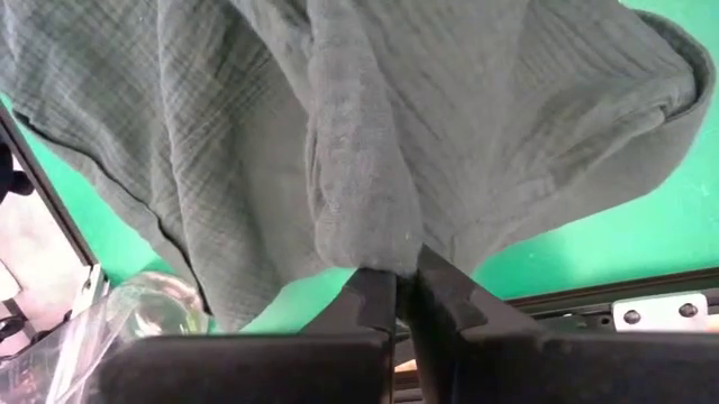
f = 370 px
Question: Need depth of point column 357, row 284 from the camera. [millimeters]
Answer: 75 millimeters

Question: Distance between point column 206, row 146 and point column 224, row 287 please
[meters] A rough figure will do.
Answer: 0.10 meters

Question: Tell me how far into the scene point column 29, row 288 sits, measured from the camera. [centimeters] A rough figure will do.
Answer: 157 centimeters

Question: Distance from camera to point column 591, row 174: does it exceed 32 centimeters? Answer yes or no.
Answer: no

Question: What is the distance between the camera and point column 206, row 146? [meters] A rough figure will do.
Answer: 0.22 meters

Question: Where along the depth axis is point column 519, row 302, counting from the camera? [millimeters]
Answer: 259 millimeters

